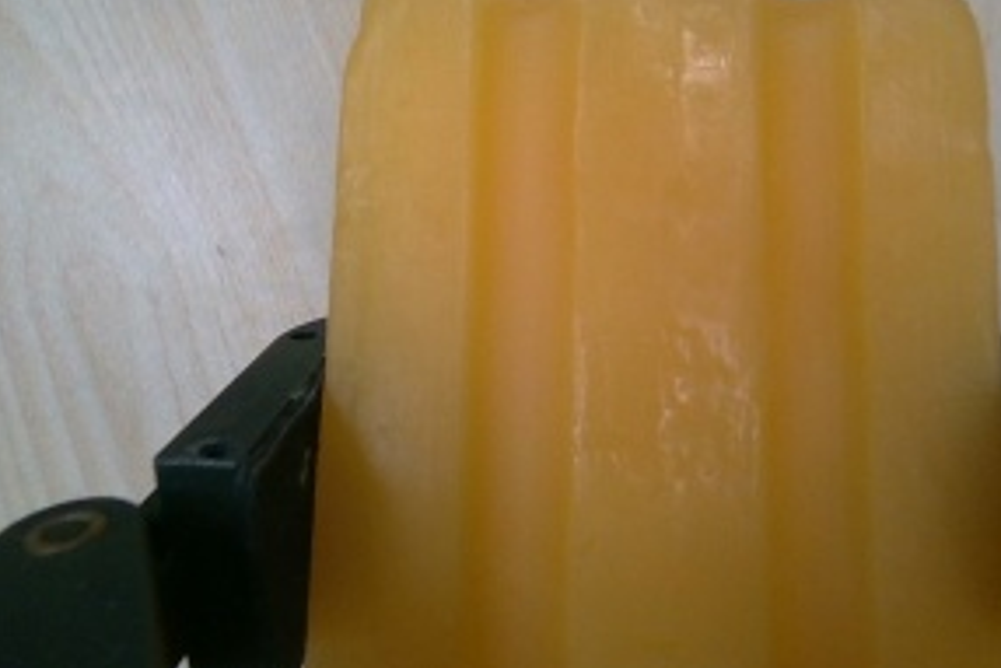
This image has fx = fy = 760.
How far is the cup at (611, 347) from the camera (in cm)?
7.8
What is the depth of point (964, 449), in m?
0.076
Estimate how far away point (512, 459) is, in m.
0.076
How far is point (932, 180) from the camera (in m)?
0.079
